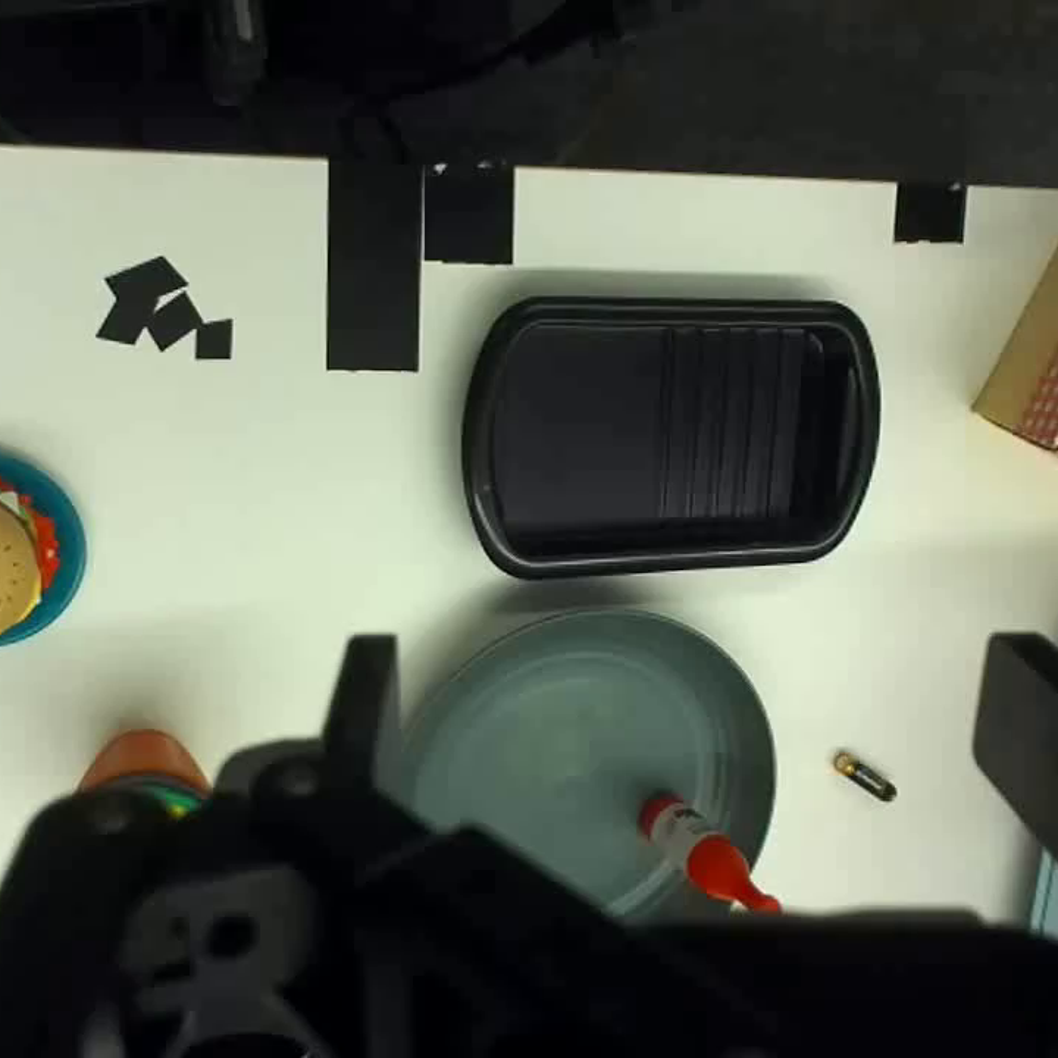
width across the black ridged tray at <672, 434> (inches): 5.9
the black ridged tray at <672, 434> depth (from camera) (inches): 24.4
